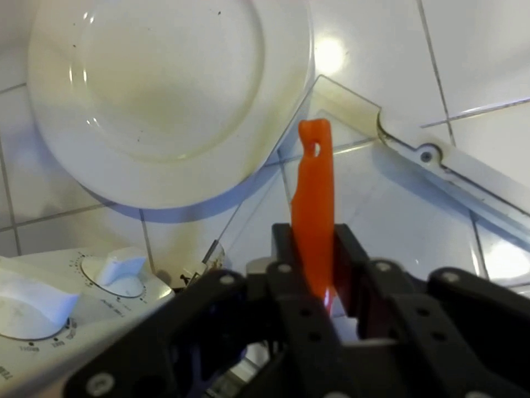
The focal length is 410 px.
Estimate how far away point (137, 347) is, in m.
0.093
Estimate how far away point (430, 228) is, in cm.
26.7
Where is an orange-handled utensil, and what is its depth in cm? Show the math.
Location: (315, 183)
Edges: (291, 215), (333, 215)
Apparent size = 333 - 291 = 42 px
True size ≈ 1.7 cm
Depth = focal length · true size / apparent size = 410 · 1.7 / 42 = 16.6 cm
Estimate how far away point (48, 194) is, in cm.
32.7
